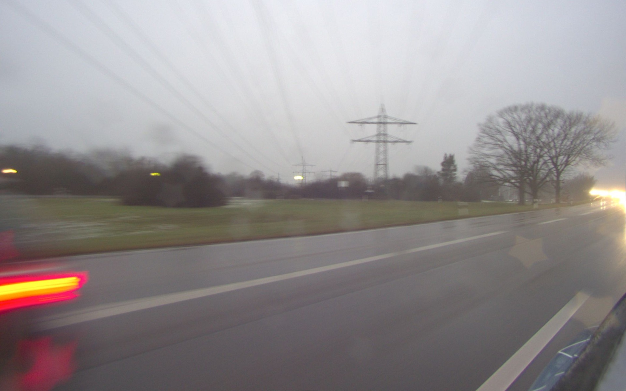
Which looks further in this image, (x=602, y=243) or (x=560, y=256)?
(x=602, y=243)

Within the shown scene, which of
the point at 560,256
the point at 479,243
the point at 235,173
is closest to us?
the point at 560,256

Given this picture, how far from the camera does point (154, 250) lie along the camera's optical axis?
904 cm

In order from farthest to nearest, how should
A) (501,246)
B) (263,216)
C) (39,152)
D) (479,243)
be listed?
(39,152)
(263,216)
(479,243)
(501,246)

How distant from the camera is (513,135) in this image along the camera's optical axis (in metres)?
50.4

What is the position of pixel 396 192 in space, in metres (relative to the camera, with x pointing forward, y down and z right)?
(76.33, 0.19, 20.64)

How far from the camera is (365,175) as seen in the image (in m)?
72.7

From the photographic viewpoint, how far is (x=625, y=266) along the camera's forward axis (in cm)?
678

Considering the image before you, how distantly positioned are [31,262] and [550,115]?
57264 mm

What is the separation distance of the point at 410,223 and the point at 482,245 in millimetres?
7306

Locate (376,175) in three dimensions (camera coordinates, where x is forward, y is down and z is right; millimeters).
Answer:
(72257, -3448, 15025)

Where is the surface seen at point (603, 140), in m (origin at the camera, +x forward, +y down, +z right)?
(49.21, -7.48, 44.76)

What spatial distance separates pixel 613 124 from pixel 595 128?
3044mm

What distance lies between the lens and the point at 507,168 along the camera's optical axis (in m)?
53.3

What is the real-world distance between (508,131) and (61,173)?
6793cm

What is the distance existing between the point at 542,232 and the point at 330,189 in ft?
183

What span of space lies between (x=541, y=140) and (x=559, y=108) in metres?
5.26

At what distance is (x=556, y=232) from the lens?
12.6 metres

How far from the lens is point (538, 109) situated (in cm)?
4882

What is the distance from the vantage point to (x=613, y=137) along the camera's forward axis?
48.0 metres

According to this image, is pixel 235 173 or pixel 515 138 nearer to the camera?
pixel 515 138

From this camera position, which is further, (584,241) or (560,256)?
(584,241)

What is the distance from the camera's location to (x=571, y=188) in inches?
2084
